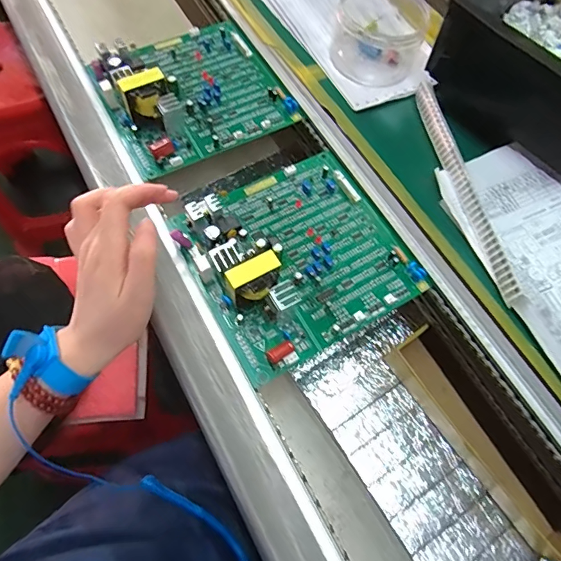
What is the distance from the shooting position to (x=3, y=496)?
0.83 m

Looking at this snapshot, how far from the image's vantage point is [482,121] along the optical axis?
46.6cm

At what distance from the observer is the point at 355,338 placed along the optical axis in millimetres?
452

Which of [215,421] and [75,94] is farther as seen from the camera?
[75,94]

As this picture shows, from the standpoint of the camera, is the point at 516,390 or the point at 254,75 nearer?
the point at 516,390

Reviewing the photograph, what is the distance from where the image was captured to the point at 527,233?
0.39 metres

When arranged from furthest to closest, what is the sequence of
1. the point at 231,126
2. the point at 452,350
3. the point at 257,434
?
the point at 231,126 > the point at 452,350 > the point at 257,434

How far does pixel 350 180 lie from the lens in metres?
0.42

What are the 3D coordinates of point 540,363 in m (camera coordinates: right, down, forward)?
(0.213, 0.068, 0.338)

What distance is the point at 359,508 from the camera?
394mm

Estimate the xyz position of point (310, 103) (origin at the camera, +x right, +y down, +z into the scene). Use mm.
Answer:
(33, -192, 448)

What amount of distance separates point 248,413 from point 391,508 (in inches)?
7.40

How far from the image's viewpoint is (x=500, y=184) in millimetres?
408

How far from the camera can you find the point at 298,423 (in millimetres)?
424

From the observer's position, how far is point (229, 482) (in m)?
0.30

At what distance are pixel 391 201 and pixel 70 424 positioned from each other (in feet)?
1.69

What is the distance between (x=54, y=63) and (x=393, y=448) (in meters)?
0.54

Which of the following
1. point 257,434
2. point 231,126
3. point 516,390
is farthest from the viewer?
point 231,126

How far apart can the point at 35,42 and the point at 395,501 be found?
0.61 m

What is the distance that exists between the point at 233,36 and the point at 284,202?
0.23 m

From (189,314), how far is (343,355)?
18.2cm

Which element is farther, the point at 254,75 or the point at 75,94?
the point at 254,75

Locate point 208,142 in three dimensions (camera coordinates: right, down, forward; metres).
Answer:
(-0.074, -0.143, 0.431)
